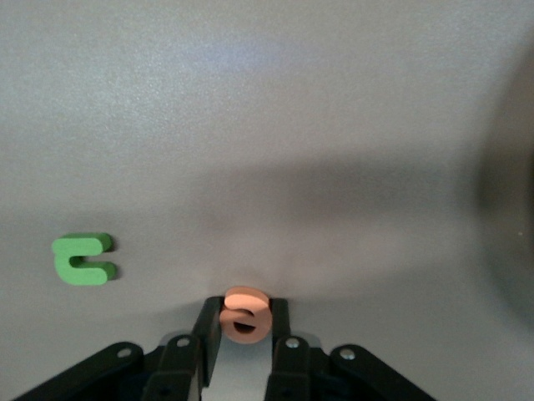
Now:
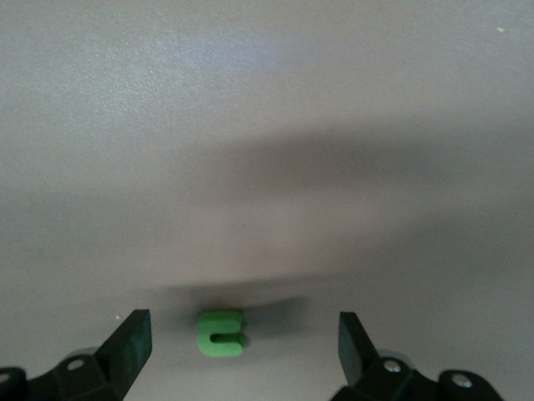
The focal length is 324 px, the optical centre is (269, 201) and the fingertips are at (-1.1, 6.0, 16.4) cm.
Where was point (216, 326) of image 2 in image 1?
[75, 247]
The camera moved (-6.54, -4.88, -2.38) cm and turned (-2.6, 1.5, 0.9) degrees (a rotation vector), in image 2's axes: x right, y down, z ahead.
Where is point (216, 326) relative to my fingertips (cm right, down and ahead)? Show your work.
Match in image 1: (75, 247)
Lens distortion: small
With the camera's turn undone = (75, 247) rotated by (2.6, -1.5, -0.9) degrees = (65, 236)
Shift in x = 65 - 216 = -151 px
Pixels from centre = 65 - 269 = -204 px
Depth = (focal length * move right - pixels from centre * move ahead) / shift = (324 * (-6.54) - (-204) * (-2.38)) / (-151) = (-2118.96 - 485.52) / (-151) = -2604.48 / (-151) = 17.2 cm
Right of the camera = (x - centre x) * depth / focal length = (216 - 269) * 17.2 / 324 = -2.8 cm
Down from the camera = (y - centre y) * depth / focal length = (326 - 201) * 17.2 / 324 = 6.6 cm
Offset = (right, down, depth) - fingertips = (-2.8, 6.6, 17.2) - (-1.1, 6.0, 16.4) = (-1.7, 0.6, 0.8) cm
Is that point where the fingertips would close? maybe
